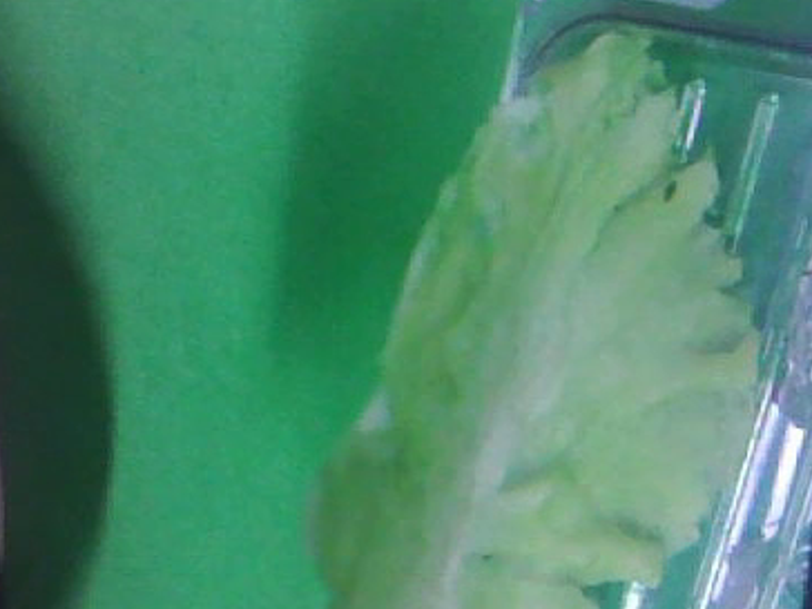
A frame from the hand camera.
Q1. Advance the TCP 12 cm along its approach direction: would it remain short of the lettuce @ 547,440? Write 1 for yes and 0 for no.
A1. 0

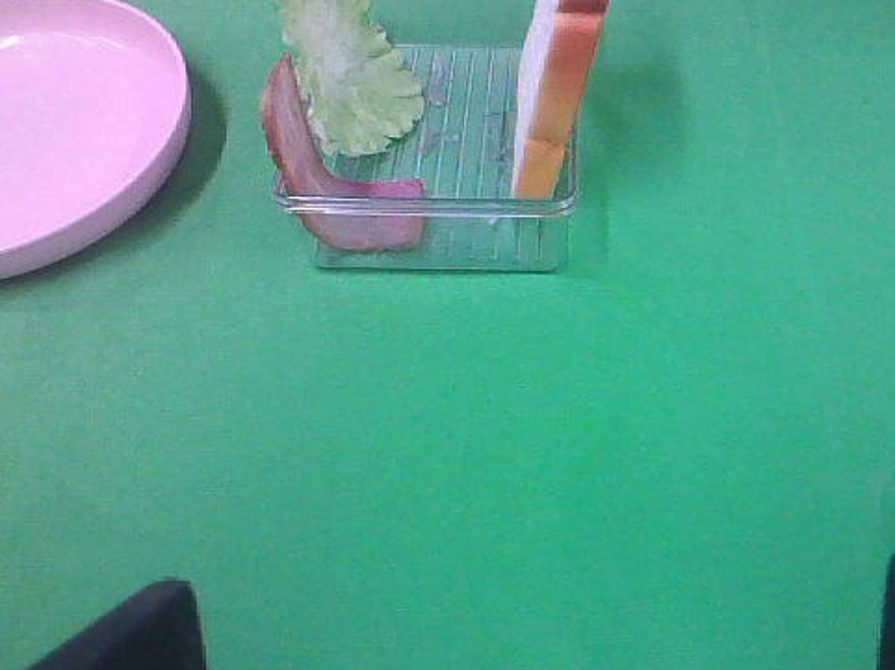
Q2. Advance the TCP 50 cm along its approach direction: would it remain short of the slice @ 559,47? Write 1 for yes and 0 for no.
A2. 0

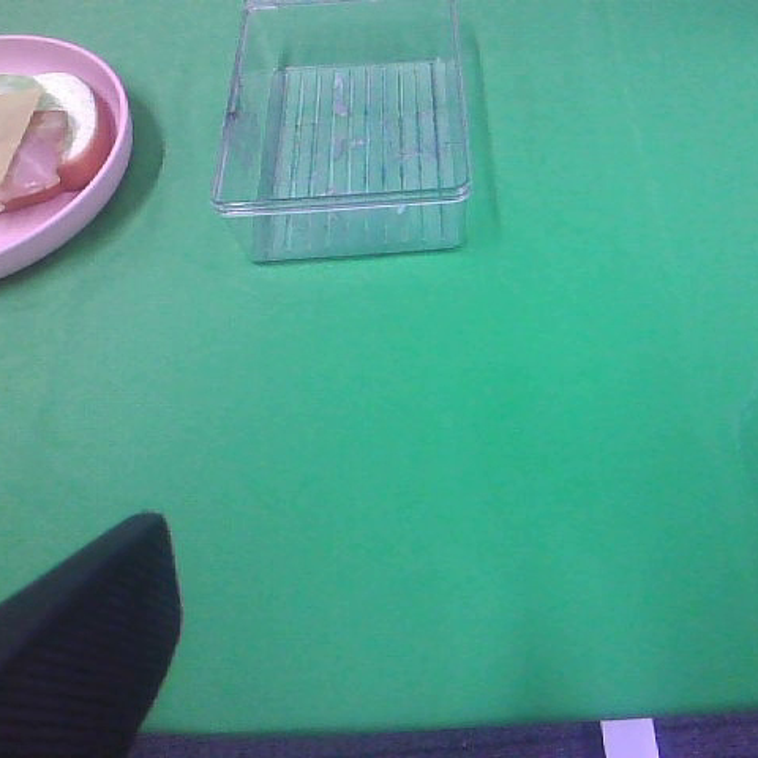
Q3. Advance the TCP 84 cm along its approach direction: would it remain short of the plate @ 5,243? Write 1 for yes and 0 for no.
A3. 0

